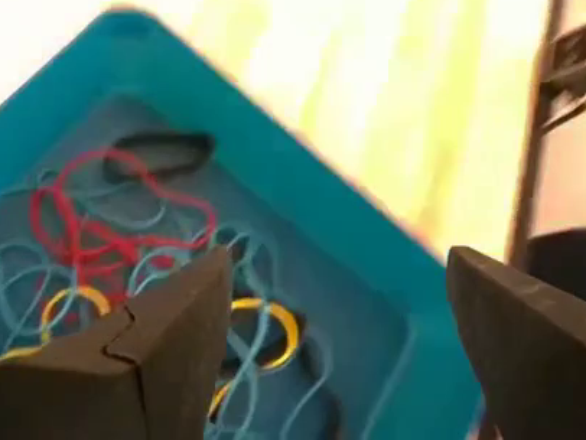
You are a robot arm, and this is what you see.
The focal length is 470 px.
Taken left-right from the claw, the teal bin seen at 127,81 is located 103 millimeters to the left.
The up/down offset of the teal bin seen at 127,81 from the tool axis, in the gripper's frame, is 22 millimeters up.
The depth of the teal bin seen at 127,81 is 250 millimeters.
